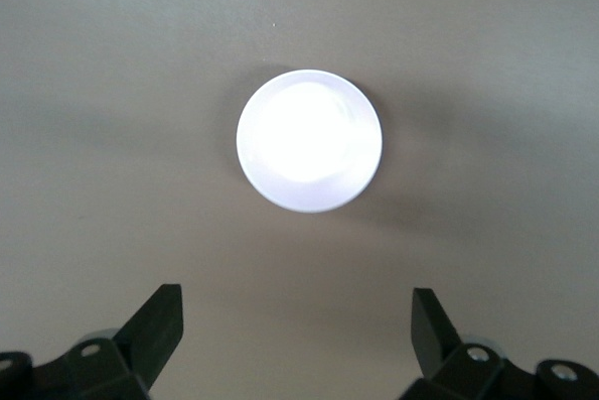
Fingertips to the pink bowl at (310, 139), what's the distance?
~20.0 centimeters.
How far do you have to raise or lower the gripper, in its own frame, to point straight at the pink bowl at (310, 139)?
Up: 6.6 centimeters.
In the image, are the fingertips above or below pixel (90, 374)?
Above.
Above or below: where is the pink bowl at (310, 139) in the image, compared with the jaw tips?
Above.
